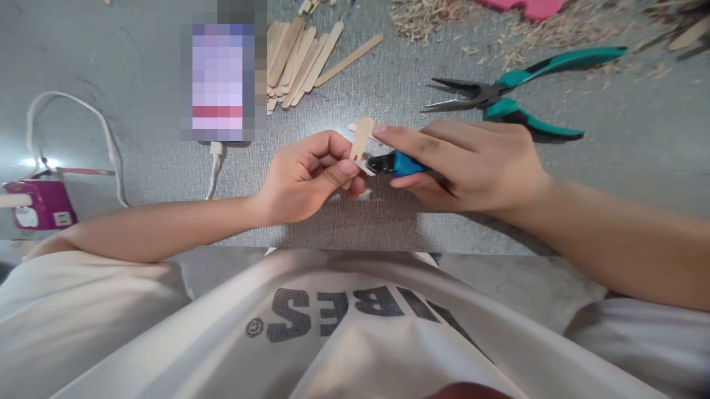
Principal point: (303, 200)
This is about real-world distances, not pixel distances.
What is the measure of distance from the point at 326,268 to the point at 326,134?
233mm

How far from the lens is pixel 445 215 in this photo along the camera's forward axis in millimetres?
217

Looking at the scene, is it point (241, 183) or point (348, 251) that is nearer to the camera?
point (241, 183)

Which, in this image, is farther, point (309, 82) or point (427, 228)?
point (427, 228)

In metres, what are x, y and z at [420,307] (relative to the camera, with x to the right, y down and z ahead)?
(0.108, 0.132, 0.165)

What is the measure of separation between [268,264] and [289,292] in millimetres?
49

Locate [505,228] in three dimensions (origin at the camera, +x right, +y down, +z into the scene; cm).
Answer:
(24.0, 4.5, 21.3)

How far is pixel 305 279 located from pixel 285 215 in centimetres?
13.5

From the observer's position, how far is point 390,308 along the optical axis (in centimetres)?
16.6

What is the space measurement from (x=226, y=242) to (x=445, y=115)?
34.4 centimetres

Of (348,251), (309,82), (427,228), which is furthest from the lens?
(348,251)

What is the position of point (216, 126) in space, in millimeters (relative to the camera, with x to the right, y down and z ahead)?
(-113, -127, 234)

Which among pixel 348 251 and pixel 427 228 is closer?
pixel 427 228

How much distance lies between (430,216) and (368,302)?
0.480ft

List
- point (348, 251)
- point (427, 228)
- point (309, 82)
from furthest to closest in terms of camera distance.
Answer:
1. point (348, 251)
2. point (427, 228)
3. point (309, 82)

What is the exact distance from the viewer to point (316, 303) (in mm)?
196

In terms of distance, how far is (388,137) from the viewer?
0.138 m

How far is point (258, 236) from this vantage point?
25.3cm

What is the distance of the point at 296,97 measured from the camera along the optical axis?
20.6cm

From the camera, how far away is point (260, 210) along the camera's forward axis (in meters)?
0.166

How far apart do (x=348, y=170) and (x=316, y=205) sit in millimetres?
46

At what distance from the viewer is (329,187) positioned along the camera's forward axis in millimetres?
149

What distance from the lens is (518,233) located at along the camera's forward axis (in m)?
0.214
